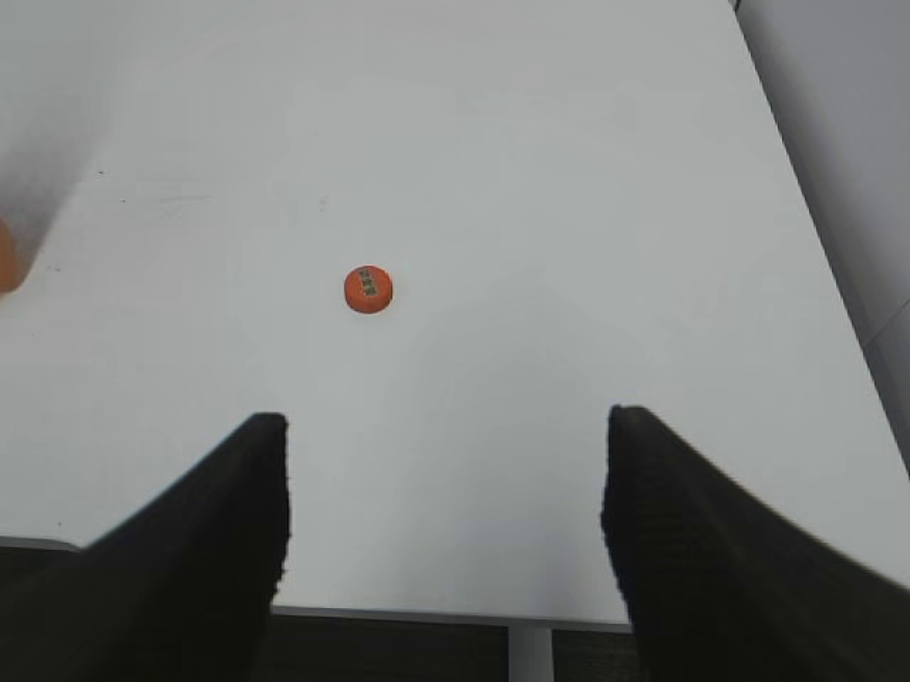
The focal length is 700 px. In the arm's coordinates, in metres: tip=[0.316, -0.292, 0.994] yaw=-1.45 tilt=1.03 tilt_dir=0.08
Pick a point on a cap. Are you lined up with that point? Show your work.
Cap: at (368, 289)
Where the gripper would land if lowered vertically: (413, 669)
Error right in the image: about -0.030 m
Error up in the image: about 0.204 m
Image right, in the arm's axes = (cos(yaw), sin(yaw)) = (cos(-1.45), sin(-1.45)) = (0.121, -0.993)
Image up, in the arm's axes = (-sin(yaw), cos(yaw)) = (0.993, 0.121)
Move = error right * image right + error up * image up = -0.030 * (0.121, -0.993) + 0.204 * (0.993, 0.121) = (0.199, 0.054) m
Goal = tip + move = (0.316, -0.292) + (0.199, 0.054) = (0.515, -0.238) m
Length of the move = sqrt(0.199^2 + 0.054^2) = 0.206 m
Lined up (within 0.02 m)? 0.206 >= 0.02, so no
